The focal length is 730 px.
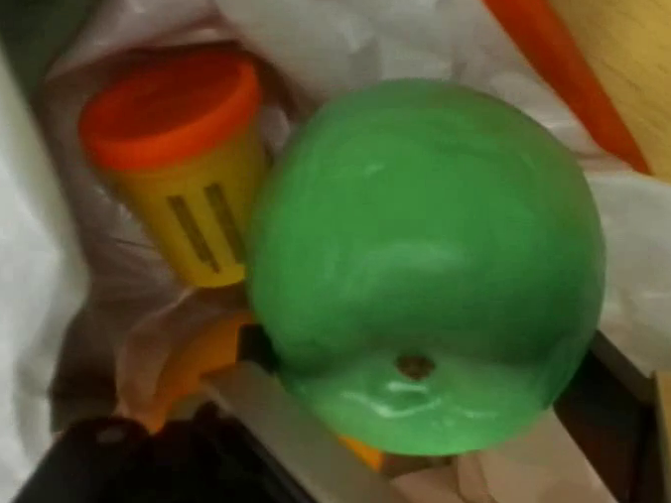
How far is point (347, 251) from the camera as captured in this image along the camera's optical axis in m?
0.131

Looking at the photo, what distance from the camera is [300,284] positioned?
0.443 ft

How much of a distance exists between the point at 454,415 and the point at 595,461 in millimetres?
35

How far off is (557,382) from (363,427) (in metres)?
0.038

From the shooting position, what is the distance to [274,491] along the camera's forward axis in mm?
96

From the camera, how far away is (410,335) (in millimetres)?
133

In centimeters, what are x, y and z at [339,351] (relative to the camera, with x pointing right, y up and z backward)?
(0.1, -1.9, -13.5)

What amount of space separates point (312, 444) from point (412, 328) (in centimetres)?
3.7

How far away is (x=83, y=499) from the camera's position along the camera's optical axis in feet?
0.305

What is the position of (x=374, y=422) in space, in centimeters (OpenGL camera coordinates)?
(0.7, -3.2, -13.8)

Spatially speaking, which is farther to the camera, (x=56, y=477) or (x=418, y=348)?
(x=418, y=348)

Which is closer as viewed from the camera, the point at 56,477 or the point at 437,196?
the point at 56,477

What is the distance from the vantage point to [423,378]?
135 millimetres

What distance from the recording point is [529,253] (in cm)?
13.3

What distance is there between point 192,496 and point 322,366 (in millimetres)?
36

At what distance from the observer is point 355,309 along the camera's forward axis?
13.2 centimetres

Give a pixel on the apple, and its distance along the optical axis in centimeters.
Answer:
(427, 238), 13.0 centimeters
